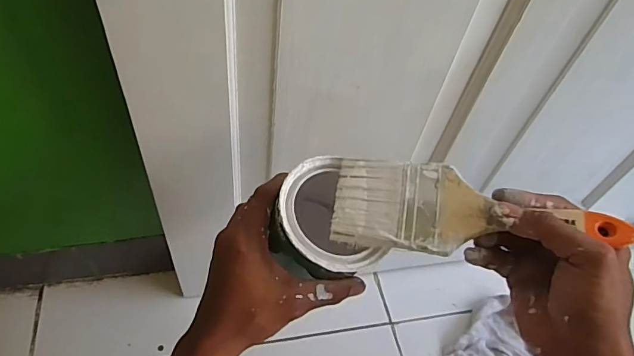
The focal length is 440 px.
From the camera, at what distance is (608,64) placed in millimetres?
514

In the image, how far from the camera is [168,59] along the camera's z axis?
14.46 inches

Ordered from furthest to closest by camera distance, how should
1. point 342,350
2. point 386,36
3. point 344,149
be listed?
point 342,350
point 344,149
point 386,36

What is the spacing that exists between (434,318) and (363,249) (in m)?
0.501

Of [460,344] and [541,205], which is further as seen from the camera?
[460,344]

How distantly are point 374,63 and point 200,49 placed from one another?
169 millimetres

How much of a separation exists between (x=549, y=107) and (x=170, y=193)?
46.7 centimetres

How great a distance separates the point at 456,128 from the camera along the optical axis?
55.0cm

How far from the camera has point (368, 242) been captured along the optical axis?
1.138 ft

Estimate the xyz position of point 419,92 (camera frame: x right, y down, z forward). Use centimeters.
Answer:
(10.7, -9.2, 48.4)

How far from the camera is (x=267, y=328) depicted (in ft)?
1.132

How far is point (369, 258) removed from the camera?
35.4 cm

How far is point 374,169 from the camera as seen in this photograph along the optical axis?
0.365 meters

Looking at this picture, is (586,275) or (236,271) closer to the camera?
(586,275)

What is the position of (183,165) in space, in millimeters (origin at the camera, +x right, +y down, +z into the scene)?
(-154, -14, 493)

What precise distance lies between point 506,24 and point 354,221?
0.835 ft

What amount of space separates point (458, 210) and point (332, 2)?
19.7 cm

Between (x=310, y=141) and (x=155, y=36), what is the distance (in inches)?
8.43

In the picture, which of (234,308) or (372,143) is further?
(372,143)

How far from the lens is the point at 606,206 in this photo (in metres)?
0.818

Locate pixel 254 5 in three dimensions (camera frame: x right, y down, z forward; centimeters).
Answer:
(-5.4, -14.5, 36.5)

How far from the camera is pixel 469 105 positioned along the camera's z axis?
522 millimetres

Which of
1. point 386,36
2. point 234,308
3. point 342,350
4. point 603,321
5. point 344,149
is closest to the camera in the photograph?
point 603,321
